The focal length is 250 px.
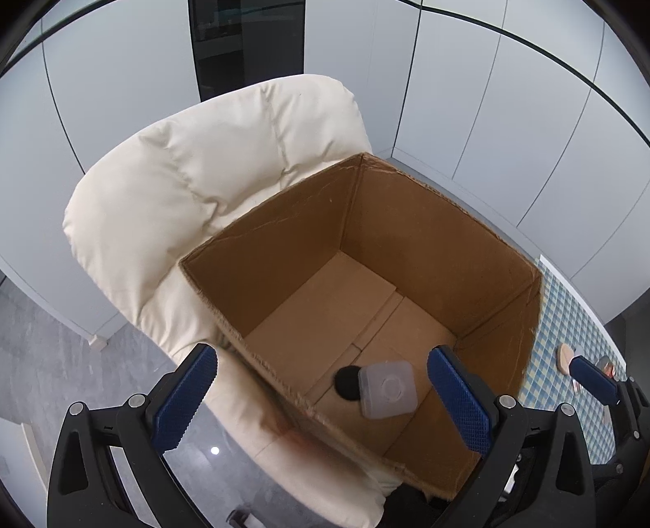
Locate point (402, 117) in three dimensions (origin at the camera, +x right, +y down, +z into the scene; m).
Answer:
(0.458, -0.875, 1.283)

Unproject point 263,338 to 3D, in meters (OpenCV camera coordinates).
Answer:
(-0.097, 0.117, 0.382)

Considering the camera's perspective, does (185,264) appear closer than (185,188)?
Yes

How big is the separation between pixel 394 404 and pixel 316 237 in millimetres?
271

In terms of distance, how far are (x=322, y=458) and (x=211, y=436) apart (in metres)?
0.603

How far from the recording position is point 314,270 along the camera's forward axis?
45.2 cm

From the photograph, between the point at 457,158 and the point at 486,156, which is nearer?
the point at 486,156

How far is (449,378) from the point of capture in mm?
85

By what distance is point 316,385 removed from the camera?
34.2 cm

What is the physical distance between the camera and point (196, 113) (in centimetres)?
27.0

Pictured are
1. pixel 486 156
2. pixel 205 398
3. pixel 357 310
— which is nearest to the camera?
pixel 205 398

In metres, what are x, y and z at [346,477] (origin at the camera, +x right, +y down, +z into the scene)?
(0.025, 0.240, 0.213)

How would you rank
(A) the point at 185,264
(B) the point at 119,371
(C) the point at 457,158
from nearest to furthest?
(A) the point at 185,264, (B) the point at 119,371, (C) the point at 457,158

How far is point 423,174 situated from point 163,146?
4.867ft

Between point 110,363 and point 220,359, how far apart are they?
875 millimetres

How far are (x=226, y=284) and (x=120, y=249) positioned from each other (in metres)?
0.133

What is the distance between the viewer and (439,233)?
321mm

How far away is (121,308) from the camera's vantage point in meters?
0.224

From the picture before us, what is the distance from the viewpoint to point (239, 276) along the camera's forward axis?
0.914 ft

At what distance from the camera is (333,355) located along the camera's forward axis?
0.372 metres

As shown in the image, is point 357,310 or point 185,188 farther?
point 357,310

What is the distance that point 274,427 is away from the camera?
23.2 centimetres

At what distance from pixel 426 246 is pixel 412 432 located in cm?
26.8
